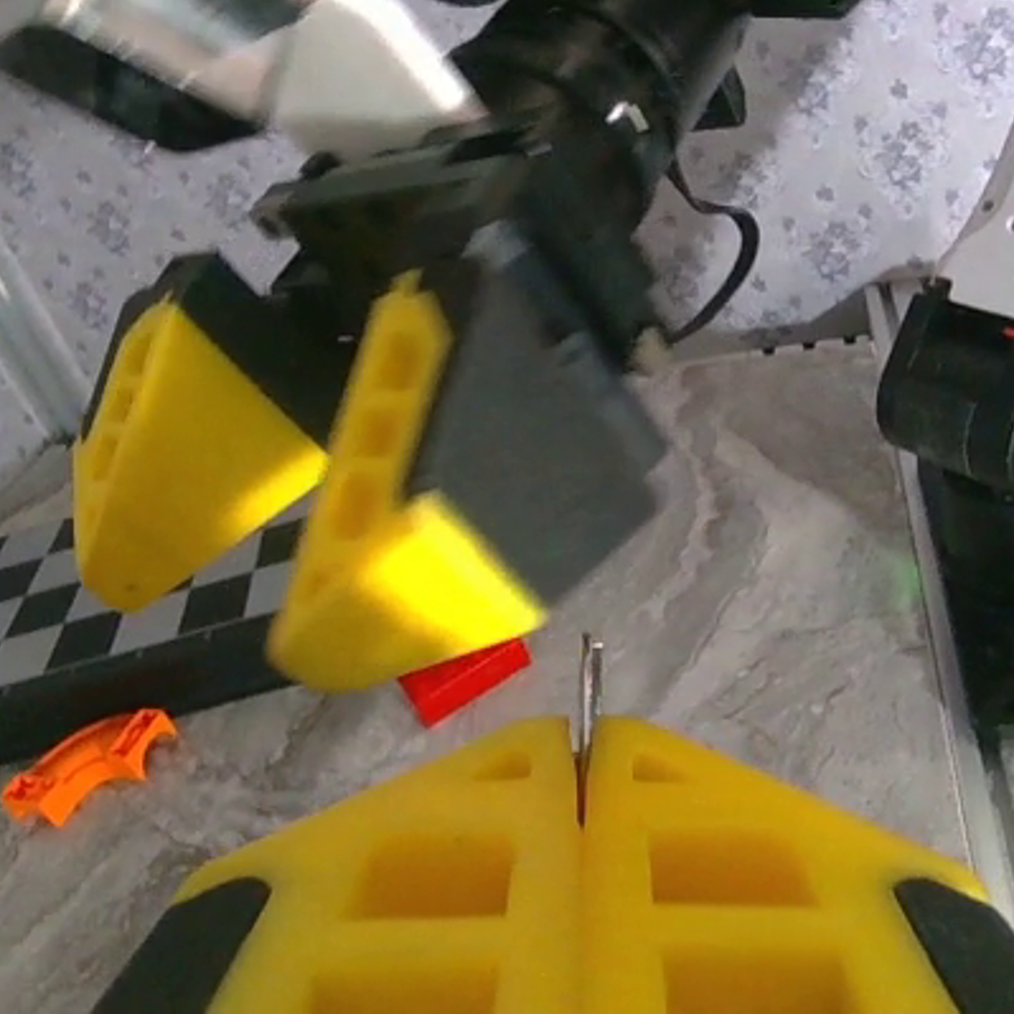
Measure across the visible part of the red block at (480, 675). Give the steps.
True size ≈ 6.3 cm
Endpoints: (413, 702), (529, 656)
Apparent size = √((529 − 413)² + (702 − 656)²) = 125 px
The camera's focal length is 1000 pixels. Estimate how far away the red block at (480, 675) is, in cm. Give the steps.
Depth = focal length × true size ÷ apparent size = 1000 × 6.3 ÷ 125 = 50.4 cm
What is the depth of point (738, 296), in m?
0.78
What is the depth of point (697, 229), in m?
0.76
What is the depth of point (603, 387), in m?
0.18
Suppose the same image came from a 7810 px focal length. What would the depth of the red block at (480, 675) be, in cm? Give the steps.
Depth = focal length × true size ÷ apparent size = 7810 × 6.3 ÷ 125 = 393.6 cm
